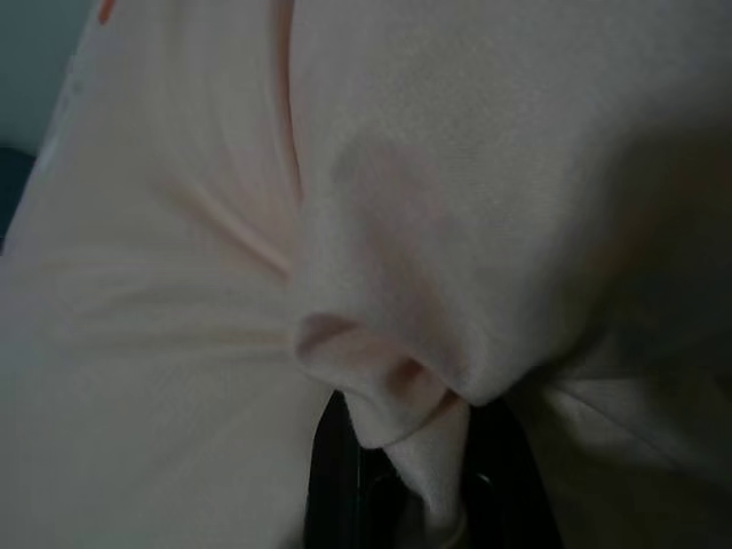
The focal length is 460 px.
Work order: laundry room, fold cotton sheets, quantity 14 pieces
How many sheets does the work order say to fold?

The work order says to fold 14 sheets.

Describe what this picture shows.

A dim close-up shows pale, pinkish fabric bunched up and pinched between the black fingers of a gripper.

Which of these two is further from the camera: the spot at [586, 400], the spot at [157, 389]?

spot at [157, 389]

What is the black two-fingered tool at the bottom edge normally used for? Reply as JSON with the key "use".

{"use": "gripping and holding objects"}

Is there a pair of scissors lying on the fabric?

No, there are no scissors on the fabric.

